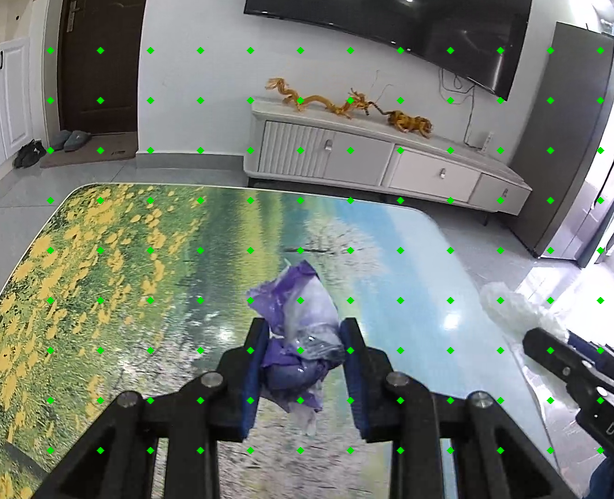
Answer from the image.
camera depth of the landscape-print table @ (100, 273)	23.4 centimeters
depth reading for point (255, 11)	88.5 centimeters
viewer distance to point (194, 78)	109.6 centimeters
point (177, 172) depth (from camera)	134.3 centimeters
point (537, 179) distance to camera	145.7 centimeters
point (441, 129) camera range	147.0 centimeters
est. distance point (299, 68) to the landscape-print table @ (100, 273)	127.9 centimeters
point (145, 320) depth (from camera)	21.2 centimeters
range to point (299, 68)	114.8 centimeters
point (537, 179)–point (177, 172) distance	228.0 centimeters
